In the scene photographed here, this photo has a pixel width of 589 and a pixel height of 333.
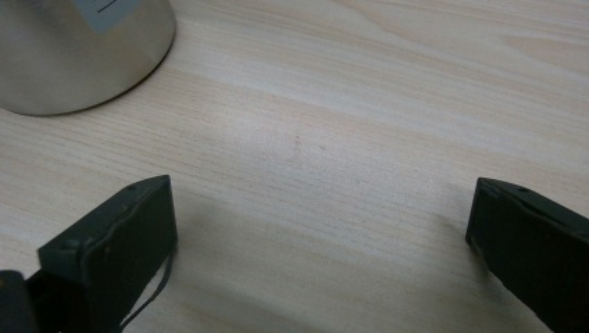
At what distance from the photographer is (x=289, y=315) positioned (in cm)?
8.7

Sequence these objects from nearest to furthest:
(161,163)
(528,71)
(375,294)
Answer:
1. (375,294)
2. (161,163)
3. (528,71)

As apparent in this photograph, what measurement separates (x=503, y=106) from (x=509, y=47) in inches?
1.44

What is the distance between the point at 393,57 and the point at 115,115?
0.120 meters

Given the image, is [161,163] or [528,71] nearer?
[161,163]

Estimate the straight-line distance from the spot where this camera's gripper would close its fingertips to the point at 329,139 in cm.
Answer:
1.8

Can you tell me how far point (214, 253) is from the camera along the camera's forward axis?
3.74 inches

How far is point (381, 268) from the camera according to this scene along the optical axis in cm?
9.3

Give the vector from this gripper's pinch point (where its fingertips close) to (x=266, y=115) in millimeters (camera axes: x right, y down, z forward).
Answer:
(-20, -26, 7)

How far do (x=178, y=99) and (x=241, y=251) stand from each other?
0.069 m

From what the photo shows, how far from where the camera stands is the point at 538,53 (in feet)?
0.447

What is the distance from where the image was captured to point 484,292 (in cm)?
9.0

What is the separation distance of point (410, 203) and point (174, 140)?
0.089 m

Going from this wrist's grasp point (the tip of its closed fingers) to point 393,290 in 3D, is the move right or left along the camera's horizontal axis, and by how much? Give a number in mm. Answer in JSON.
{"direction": "right", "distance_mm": 21}

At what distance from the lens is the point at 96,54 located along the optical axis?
0.362 ft

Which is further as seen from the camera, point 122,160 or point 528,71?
point 528,71

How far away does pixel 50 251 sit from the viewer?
0.050 meters

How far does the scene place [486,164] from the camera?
4.31 inches

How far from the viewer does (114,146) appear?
113mm

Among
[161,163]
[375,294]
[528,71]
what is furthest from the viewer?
[528,71]

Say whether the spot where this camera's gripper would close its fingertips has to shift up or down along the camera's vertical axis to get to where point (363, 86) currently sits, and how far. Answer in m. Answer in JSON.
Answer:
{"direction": "up", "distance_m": 0.040}

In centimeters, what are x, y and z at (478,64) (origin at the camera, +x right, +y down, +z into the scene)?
(8.2, -4.5, 13.3)

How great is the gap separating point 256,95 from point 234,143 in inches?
0.97

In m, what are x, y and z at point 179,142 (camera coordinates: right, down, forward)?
(-0.043, -0.009, 0.114)

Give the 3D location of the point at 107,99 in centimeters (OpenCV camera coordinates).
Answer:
(-7.6, -2.7, 12.3)
